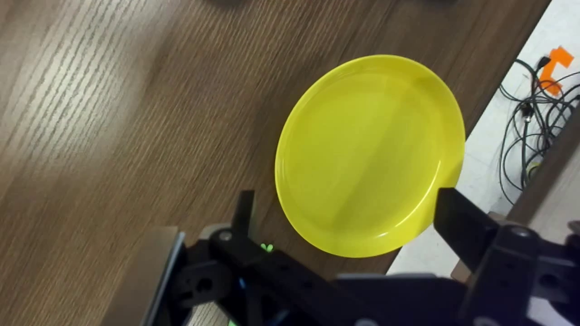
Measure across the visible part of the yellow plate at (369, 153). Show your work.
Real size ~ 17.8 cm
Opposite edges: (313, 244), (424, 66)
Size in pixels = sqrt((424 - 313)**2 + (244 - 66)**2) = 210 px
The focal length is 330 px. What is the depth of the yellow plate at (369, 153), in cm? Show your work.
Depth = focal length * real size / size in pixels = 330 * 17.8 / 210 = 28.0 cm
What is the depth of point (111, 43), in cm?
23.3
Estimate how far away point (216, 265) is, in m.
0.11
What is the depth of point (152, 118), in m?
0.25
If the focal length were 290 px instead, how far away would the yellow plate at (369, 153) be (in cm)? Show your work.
Depth = focal length * real size / size in pixels = 290 * 17.8 / 210 = 24.6 cm
